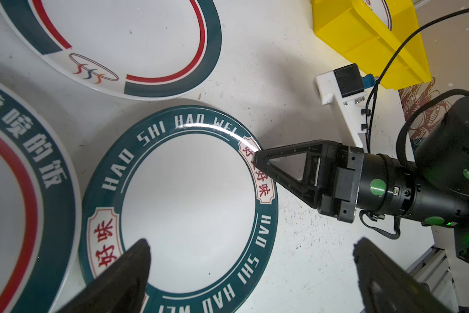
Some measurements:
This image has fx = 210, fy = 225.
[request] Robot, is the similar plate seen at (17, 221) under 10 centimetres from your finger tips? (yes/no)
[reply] No
